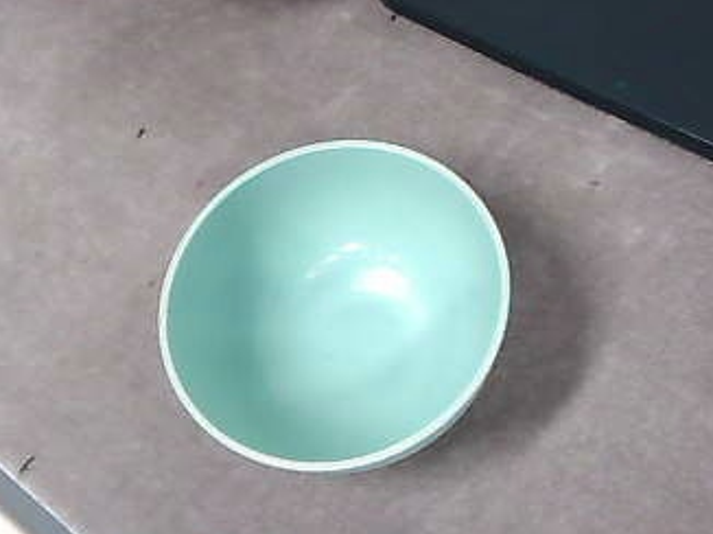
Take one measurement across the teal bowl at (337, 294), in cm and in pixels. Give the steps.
Physical span: about 12.2 cm
Edge pixels: (160, 306), (508, 306)
Span in pixels = 508 - 160 = 348 px
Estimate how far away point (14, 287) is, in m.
0.44
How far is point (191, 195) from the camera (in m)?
0.43
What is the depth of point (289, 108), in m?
0.43
